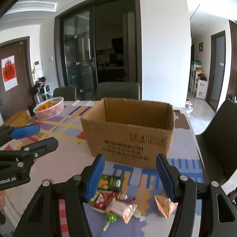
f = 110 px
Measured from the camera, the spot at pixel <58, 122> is 0.596m away.
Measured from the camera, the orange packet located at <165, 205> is 0.169m away.
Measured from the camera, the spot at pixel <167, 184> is 0.070m away.
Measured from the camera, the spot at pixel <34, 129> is 0.154m away.
